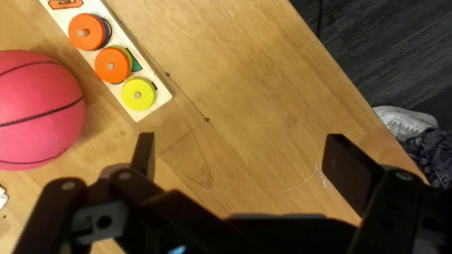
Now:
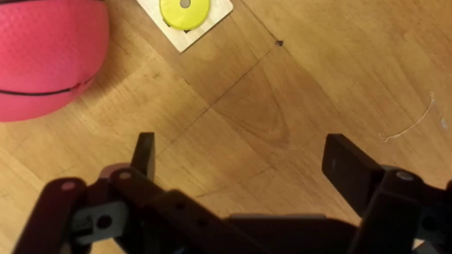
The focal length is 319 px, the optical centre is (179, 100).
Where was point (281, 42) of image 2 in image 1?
[208, 119]
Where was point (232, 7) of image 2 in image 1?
[171, 96]
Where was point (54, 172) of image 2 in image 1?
hidden
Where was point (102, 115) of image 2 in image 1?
[86, 154]
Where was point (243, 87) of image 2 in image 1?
[181, 146]
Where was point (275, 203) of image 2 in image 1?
hidden
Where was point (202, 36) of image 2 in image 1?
[152, 113]
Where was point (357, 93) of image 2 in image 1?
[261, 158]
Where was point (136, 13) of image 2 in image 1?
[109, 91]
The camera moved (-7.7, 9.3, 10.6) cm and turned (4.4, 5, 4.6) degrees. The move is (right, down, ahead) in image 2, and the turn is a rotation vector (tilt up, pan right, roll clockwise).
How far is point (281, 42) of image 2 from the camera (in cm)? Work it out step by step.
Same point in image 1: (208, 119)
Lens distortion: small
With the camera's turn undone = (208, 119) rotated by (-4.4, -5, -4.6) degrees = (183, 142)
Parallax in y = 142 - 42 = 100 px
Pixels from centre = 142 - 100 = 42 px
Depth = (focal length * move down - pixels from centre * move ahead) / parallax = (319 * 9.3 - 42 * 10.6) / 100 = (2966.7 - 445.2) / 100 = 2521.5 / 100 = 25.2 cm
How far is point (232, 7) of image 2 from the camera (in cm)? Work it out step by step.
Same point in image 1: (171, 96)
Lens distortion: small
With the camera's turn undone = (171, 96) rotated by (-4.4, -5, -4.6) degrees = (144, 122)
Parallax in y = 122 - 7 = 115 px
Pixels from centre = 122 - 100 = 22 px
Depth = (focal length * move down - pixels from centre * move ahead) / parallax = (319 * 9.3 - 22 * 10.6) / 115 = (2966.7 - 233.2) / 115 = 2733.5 / 115 = 23.8 cm
